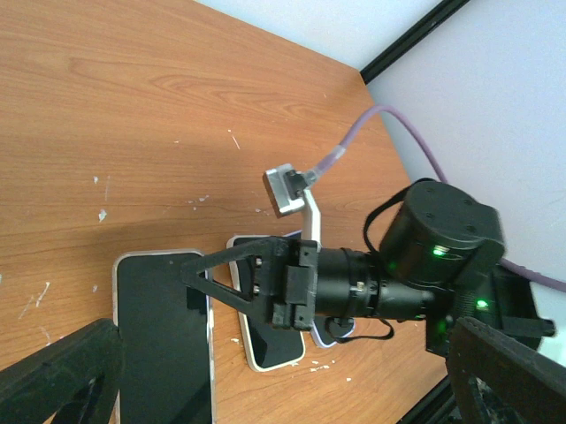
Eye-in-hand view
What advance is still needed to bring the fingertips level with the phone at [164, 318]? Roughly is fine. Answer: 0.17 m or so.
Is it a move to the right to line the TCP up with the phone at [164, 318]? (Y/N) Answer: N
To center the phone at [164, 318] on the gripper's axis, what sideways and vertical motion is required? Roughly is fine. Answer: Move the gripper 0.11 m to the left and 0.14 m down.
